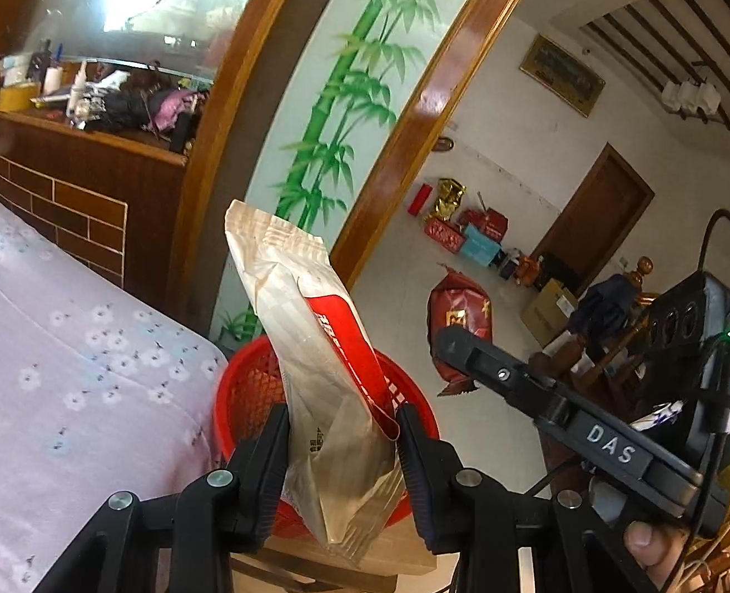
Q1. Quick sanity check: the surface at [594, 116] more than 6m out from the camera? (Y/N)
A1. N

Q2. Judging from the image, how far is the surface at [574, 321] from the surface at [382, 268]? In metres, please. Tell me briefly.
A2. About 1.45m.

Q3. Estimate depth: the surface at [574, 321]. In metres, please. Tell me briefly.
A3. Estimated at 2.13m.

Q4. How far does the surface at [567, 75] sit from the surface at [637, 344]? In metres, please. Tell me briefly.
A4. Best guess: 2.97m.

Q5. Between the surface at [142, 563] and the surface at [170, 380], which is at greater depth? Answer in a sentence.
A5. The surface at [170, 380] is further away.

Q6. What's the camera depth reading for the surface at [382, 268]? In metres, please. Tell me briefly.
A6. Looks like 2.39m.

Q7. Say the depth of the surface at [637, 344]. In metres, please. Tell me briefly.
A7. Looks like 2.44m.

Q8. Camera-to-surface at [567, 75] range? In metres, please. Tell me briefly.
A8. Looks like 2.76m.

